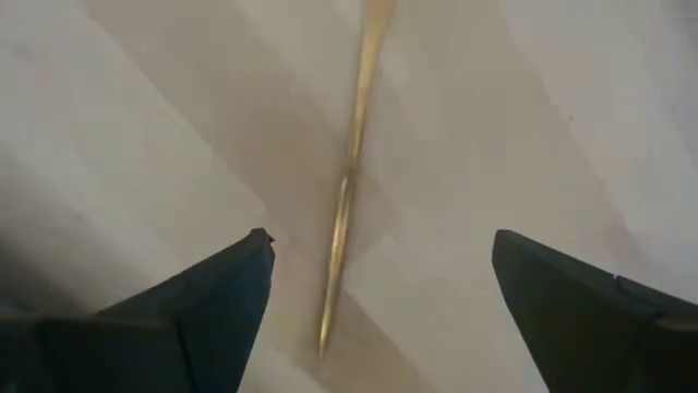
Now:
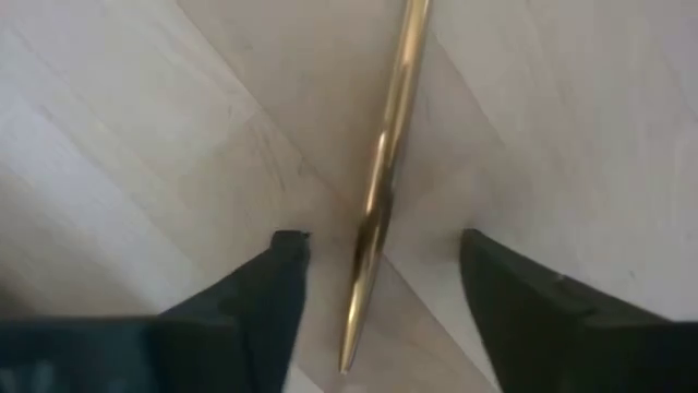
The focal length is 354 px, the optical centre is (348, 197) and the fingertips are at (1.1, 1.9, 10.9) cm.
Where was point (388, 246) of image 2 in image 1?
[346, 282]
